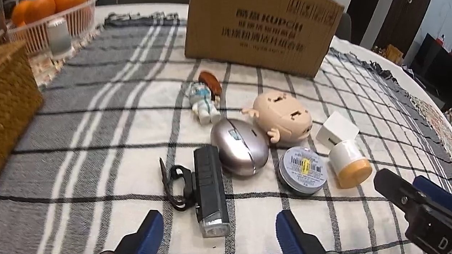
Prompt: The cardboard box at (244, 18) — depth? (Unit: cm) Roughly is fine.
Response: 27

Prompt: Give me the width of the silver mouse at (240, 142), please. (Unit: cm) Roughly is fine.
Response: 5

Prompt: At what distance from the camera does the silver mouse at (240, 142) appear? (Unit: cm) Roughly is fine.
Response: 19

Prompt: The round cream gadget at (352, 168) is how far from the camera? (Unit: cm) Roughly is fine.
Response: 19

